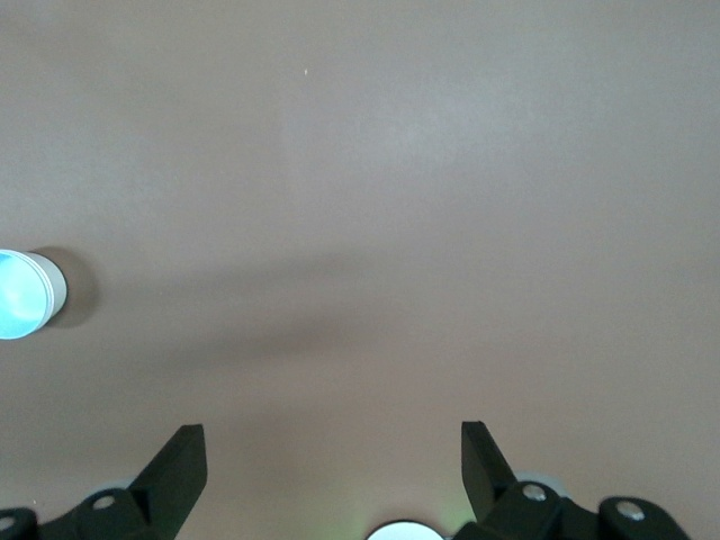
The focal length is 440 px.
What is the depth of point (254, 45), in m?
0.559
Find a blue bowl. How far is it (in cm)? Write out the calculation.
Position in the image: (20, 295)
Endpoints: (33, 253), (33, 332)
Span in pixels = 332 - 253 = 79 px
Actual span ≈ 10.7 cm
Distance = focal length · actual span / span in pixels = 440 · 10.7 / 79 = 59.6 cm
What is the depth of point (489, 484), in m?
0.115
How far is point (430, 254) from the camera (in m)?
0.607
